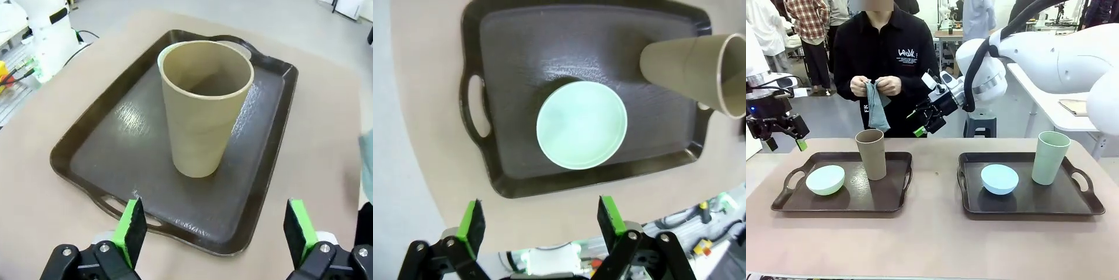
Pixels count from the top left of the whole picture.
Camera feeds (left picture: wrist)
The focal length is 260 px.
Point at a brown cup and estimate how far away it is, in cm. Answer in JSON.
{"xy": [204, 107], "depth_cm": 21.7}
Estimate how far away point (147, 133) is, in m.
0.38
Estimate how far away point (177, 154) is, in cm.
30.8
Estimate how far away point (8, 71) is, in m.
0.60
